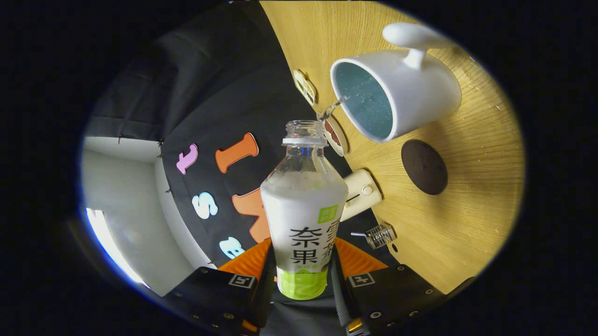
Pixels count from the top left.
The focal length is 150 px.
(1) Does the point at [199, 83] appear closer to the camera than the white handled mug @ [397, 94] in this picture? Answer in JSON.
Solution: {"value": false}
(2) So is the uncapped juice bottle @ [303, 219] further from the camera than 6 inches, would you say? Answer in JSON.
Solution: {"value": false}
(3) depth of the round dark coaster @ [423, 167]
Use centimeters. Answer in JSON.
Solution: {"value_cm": 17.5}
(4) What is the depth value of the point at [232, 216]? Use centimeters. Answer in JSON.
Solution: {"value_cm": 81.3}
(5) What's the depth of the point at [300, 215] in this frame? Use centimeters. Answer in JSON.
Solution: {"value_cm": 8.4}
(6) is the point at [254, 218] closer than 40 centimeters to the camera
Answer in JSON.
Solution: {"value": false}
